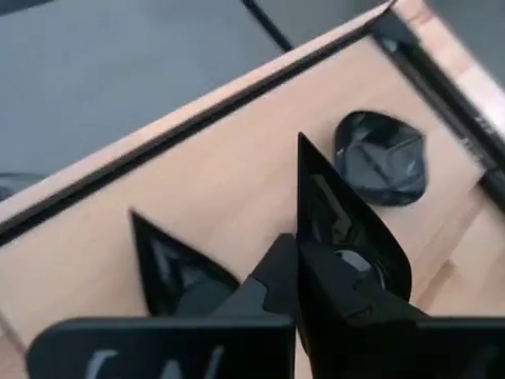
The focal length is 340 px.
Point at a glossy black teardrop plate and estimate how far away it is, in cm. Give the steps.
Location: (190, 284)
Edge pixels: (148, 307), (187, 245)
Size in pixels = √((187 − 148)² + (307 − 245)²) = 73 px
True size ≈ 4.1 cm
Depth = focal length × true size / size in pixels = 340 × 4.1 / 73 = 19.1 cm
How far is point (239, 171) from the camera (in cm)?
26.0
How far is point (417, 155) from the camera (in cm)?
29.3
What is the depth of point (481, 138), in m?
0.429
